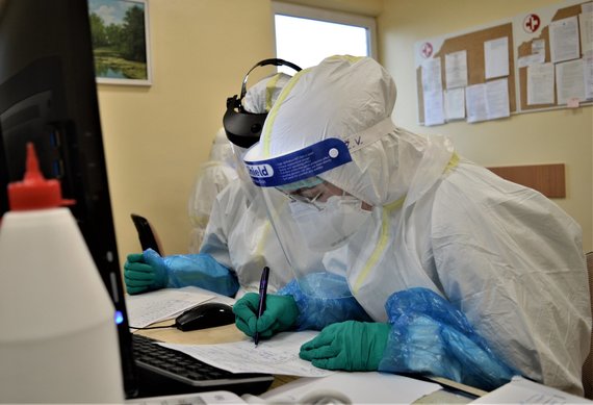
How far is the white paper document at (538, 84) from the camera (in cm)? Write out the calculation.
Opposite edges: (540, 63), (540, 105)
Real size ≈ 20.7 cm
Size in the image = 105 − 63 = 42 px
Focal length ≈ 530 px
Depth = focal length × real size ÷ size in the image = 530 × 20.7 ÷ 42 = 261.2 cm
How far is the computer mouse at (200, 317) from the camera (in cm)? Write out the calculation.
Opposite edges: (174, 324), (234, 314)
Real size ≈ 14.1 cm
Size in the image = √((234 − 174)² + (324 − 314)²) = 61 px
Depth = focal length × real size ÷ size in the image = 530 × 14.1 ÷ 61 = 122.5 cm
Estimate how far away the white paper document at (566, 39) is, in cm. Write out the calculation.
Opposite edges: (565, 18), (565, 61)
Real size ≈ 20.7 cm
Size in the image = 61 − 18 = 43 px
Depth = focal length × real size ÷ size in the image = 530 × 20.7 ÷ 43 = 255.1 cm
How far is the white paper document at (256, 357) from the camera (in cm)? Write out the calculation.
Opposite edges: (159, 343), (332, 372)
Real size ≈ 31.1 cm
Size in the image = √((332 − 159)² + (372 − 343)²) = 175 px
Depth = focal length × real size ÷ size in the image = 530 × 31.1 ÷ 175 = 94.2 cm
